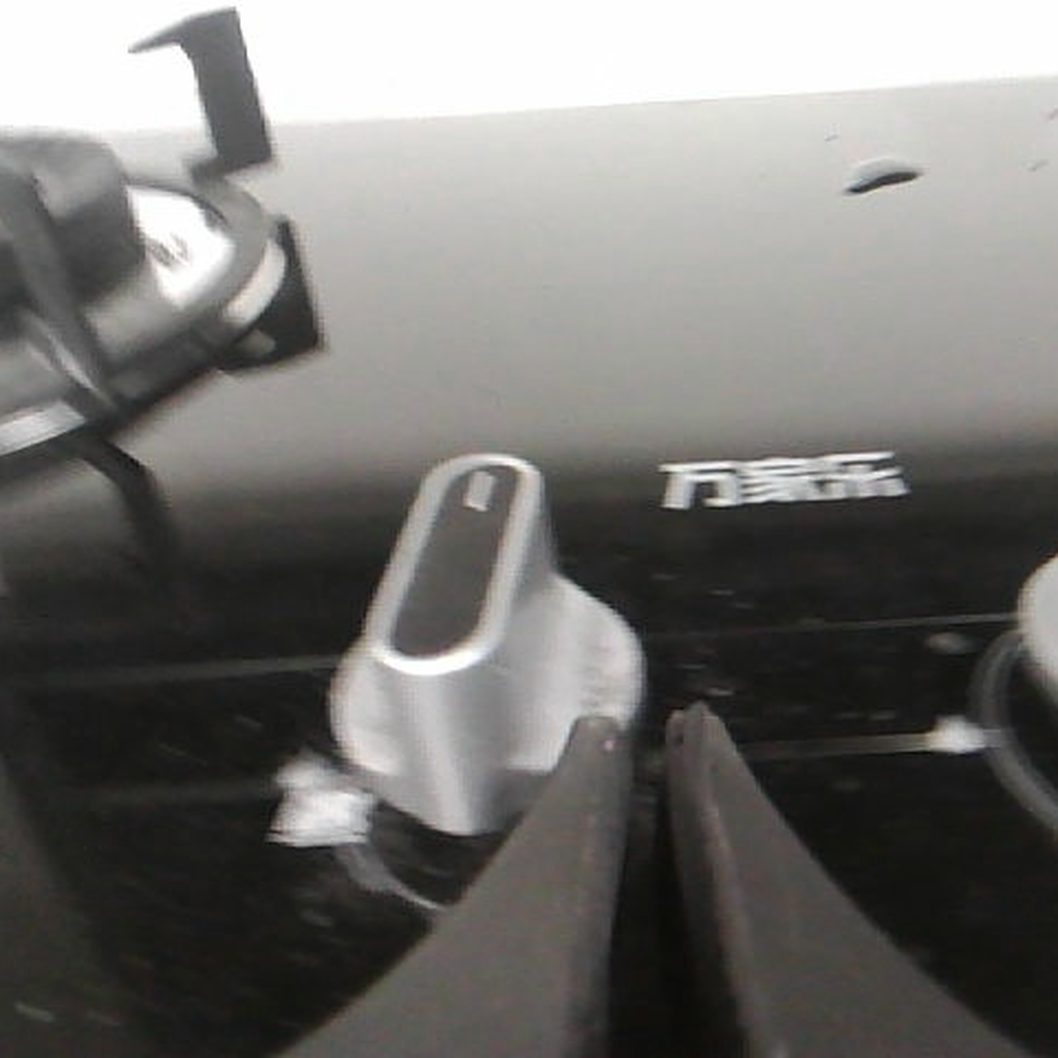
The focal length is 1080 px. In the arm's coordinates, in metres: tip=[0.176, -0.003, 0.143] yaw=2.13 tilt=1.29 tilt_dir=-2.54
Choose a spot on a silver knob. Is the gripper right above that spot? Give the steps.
Silver knob: pixel (472, 640)
Where the gripper would land: (671, 967)
Gap right in the picture ≈ -0.020 m
Gap up in the picture ≈ 0.017 m
Picture right, in the arm's axes = (cos(yaw), sin(yaw)) = (cos(2.13), sin(2.13)) = (-0.531, 0.848)
Picture up, in the arm's axes = (-sin(yaw), cos(yaw)) = (-0.848, -0.531)
Move = gap right × picture right + gap up × picture up = -0.020 × (-0.531, 0.848) + 0.017 × (-0.848, -0.531) = (-0.004, -0.026) m
Goal = tip + move = (0.176, -0.003) + (-0.004, -0.026) = (0.172, -0.029) m
Length of the move = √((-0.004)² + (-0.026)²) = 0.026 m
Lined up (within 0.02 m)? 0.026 ≥ 0.02, so no
